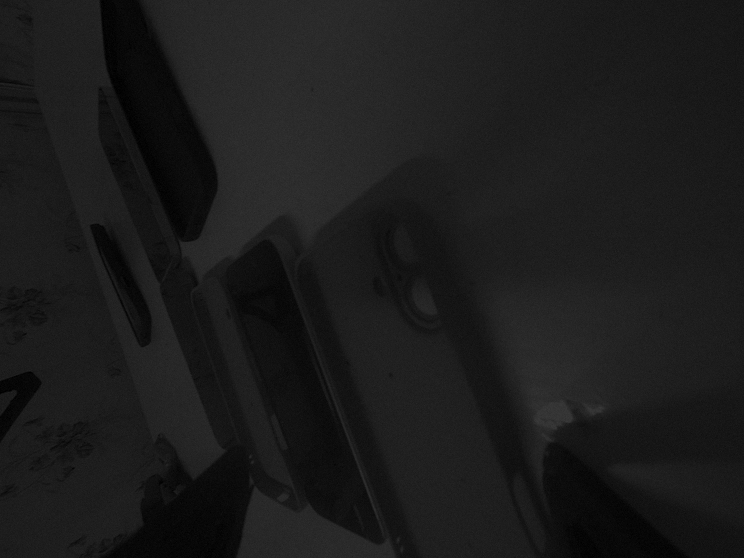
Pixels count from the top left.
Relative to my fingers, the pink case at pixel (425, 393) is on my right.
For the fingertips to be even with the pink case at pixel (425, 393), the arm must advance 2.9 centimetres.
